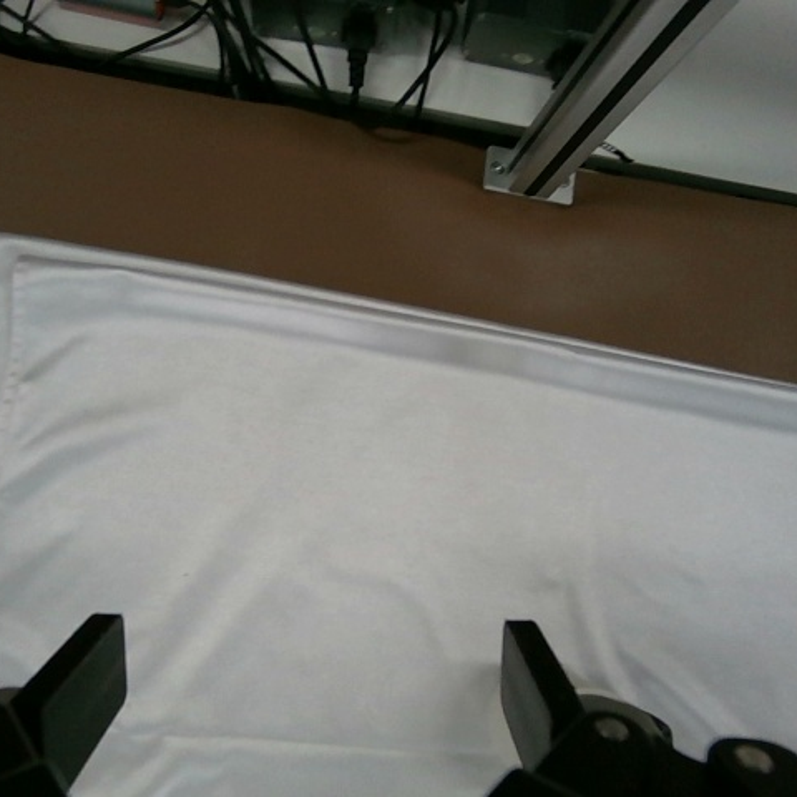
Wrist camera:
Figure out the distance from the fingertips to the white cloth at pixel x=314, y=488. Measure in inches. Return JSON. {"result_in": 13.8}
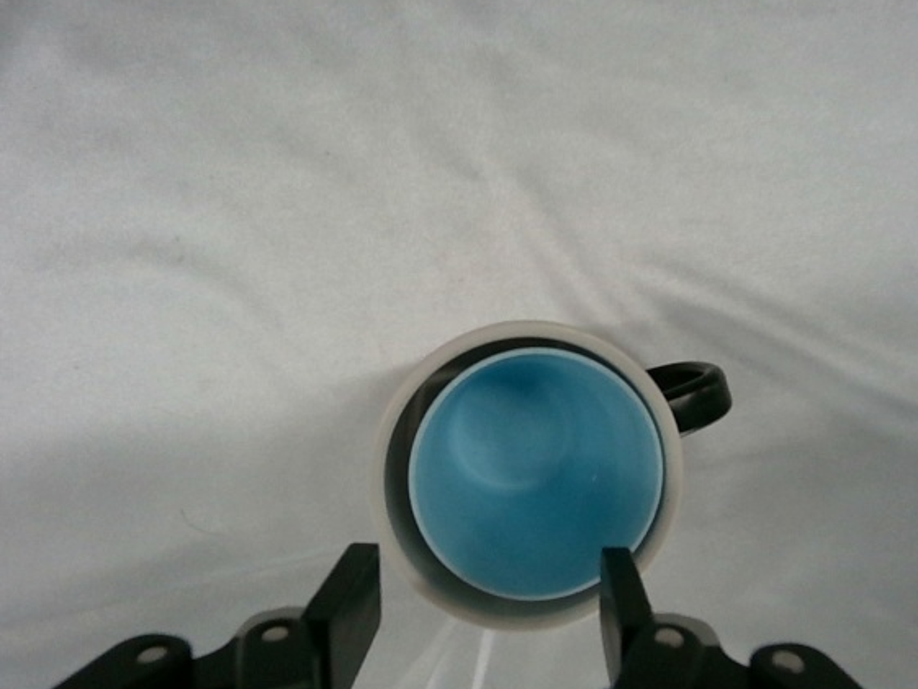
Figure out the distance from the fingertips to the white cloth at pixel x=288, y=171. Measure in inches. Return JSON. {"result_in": 7.4}
